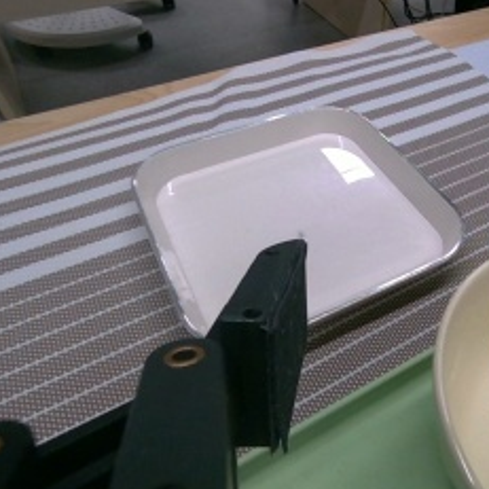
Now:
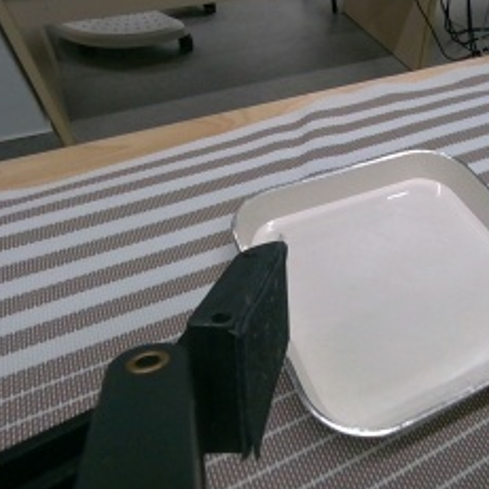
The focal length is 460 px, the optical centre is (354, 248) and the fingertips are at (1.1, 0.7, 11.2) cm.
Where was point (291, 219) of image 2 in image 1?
[195, 175]
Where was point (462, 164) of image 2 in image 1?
[367, 119]
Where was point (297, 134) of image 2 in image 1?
[211, 101]
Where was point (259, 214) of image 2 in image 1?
[161, 172]
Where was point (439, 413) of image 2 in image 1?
[331, 324]
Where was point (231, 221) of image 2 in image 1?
[133, 179]
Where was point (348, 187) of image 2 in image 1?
[250, 144]
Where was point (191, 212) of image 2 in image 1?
[101, 174]
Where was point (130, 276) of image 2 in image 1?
[37, 232]
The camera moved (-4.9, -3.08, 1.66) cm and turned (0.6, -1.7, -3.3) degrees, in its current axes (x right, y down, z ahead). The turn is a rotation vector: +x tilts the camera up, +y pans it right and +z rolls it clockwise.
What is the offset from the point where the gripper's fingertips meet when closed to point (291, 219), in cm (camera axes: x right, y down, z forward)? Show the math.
In image 1: (195, 175)
Lens distortion: small
Corrected for the turn = (195, 175) rotated by (-0.6, 1.7, 3.3) degrees = (215, 172)
Shift in x = 215 - 291 = -76 px
Pixels from centre = 215 - 354 = -139 px
Depth = (focal length * move right - pixels from centre * move ahead) / shift = (460 * (-4.9) - (-139) * 1.66) / (-76) = (-2254 - (-230.74)) / (-76) = -2023.26 / (-76) = 26.6 cm
Right of the camera = (x - centre x) * depth / focal length = (291 - 354) * 26.6 / 460 = -3.6 cm
Down from the camera = (y - centre y) * depth / focal length = (219 - 248) * 26.6 / 460 = -1.7 cm
From the fingertips = (right, down, depth) - fingertips = (-3.6, -1.7, 26.6) - (1.1, 0.7, 11.2) = (-4.7, -2.4, 15.4) cm
Between the fingers? no
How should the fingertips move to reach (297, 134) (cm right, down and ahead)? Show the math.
In image 1: (211, 101)
Lens distortion: small
Corrected for the turn = (211, 101) rotated by (-0.6, 1.7, 3.3) degrees = (235, 100)
Shift in x = 235 - 297 = -62 px
Pixels from centre = 235 - 354 = -119 px
Depth = (focal length * move right - pixels from centre * move ahead) / shift = (460 * (-4.9) - (-119) * 1.66) / (-62) = (-2254 - (-197.54)) / (-62) = -2056.46 / (-62) = 33.2 cm
Right of the camera = (x - centre x) * depth / focal length = (297 - 354) * 33.2 / 460 = -4.1 cm
Down from the camera = (y - centre y) * depth / focal length = (134 - 248) * 33.2 / 460 = -8.2 cm
From the fingertips = (right, down, depth) - fingertips = (-4.1, -8.2, 33.2) - (1.1, 0.7, 11.2) = (-5.2, -8.9, 22.0) cm
Between the fingers? no
